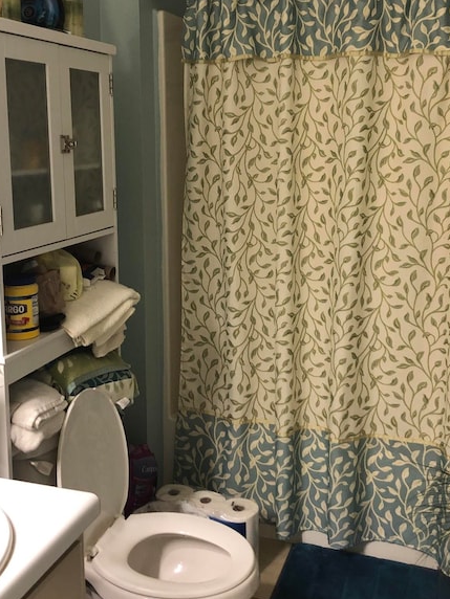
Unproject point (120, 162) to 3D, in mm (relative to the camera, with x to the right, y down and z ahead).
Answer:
(-337, -439, 2339)

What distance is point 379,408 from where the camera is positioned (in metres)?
2.42

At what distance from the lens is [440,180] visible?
7.27ft

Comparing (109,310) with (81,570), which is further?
(109,310)

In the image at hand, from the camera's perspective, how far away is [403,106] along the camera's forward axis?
220 cm

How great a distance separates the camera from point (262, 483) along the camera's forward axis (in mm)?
2584

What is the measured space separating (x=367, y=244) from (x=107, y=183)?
85cm

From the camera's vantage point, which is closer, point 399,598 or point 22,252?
point 22,252

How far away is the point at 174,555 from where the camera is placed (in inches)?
78.6

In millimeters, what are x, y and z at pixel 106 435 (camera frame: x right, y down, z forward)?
(-312, 356, 1949)

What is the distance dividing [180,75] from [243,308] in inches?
32.9

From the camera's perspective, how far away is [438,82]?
2.16m

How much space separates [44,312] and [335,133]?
3.56 feet

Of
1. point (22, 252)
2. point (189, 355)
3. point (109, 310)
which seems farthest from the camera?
point (189, 355)

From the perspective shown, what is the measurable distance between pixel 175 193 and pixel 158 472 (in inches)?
39.3

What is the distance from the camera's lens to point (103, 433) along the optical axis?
1933 mm

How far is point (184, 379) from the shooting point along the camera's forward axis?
2617 millimetres

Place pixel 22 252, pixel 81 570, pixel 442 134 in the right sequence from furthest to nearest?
pixel 442 134 → pixel 22 252 → pixel 81 570

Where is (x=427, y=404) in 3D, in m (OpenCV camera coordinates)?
(0.64, 0.33, 2.37)

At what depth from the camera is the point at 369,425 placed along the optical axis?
2.45 m

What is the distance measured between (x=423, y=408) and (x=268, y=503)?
634mm

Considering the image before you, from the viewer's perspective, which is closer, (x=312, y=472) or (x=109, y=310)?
(x=109, y=310)

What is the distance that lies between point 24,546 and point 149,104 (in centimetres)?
155
